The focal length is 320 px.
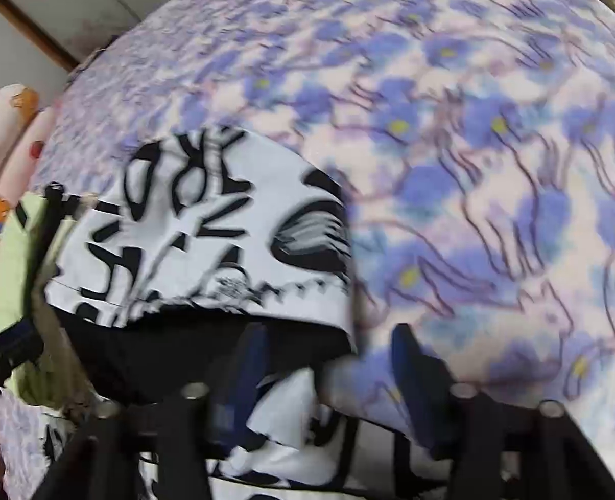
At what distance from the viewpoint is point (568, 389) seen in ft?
0.40

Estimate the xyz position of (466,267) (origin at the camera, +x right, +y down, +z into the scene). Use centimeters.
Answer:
(9.8, 1.1, 17.5)

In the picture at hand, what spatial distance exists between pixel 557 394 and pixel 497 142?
0.579 ft

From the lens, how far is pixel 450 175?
199mm

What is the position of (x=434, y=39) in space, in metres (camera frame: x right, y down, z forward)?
(0.122, -0.209, 0.239)

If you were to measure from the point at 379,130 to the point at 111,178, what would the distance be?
398 millimetres

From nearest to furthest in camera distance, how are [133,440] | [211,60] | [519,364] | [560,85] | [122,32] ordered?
[133,440] < [519,364] < [560,85] < [211,60] < [122,32]

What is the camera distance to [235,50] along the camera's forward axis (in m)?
0.39

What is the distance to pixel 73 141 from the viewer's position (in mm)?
618

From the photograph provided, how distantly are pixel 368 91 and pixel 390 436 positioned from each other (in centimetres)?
26.8

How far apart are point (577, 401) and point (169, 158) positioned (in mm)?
374

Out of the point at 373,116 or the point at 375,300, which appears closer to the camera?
the point at 375,300

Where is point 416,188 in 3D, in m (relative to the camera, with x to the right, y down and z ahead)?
(0.076, -0.043, 0.208)

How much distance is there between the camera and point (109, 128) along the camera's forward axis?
0.51 m

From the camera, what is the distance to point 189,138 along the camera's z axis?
0.925 feet

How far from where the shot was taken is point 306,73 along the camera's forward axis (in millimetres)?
292

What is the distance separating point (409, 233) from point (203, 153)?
0.20 m

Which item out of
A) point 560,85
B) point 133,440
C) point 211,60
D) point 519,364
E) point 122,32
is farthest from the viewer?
point 122,32

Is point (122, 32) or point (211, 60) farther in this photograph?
point (122, 32)

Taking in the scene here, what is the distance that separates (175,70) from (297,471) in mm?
590

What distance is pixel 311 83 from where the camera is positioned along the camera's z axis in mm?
283

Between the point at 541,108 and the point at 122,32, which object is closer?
the point at 541,108

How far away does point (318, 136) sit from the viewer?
0.839 feet
